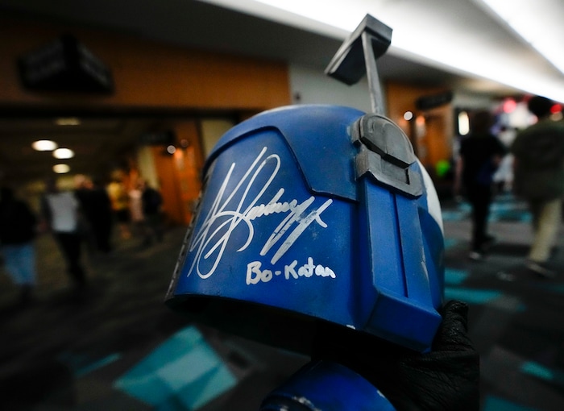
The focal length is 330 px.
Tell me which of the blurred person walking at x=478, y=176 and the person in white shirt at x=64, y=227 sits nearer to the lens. The blurred person walking is in front.
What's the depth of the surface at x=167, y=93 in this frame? 501 centimeters, roughly.
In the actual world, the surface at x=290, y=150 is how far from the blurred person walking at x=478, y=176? Straight line: 350 centimeters.
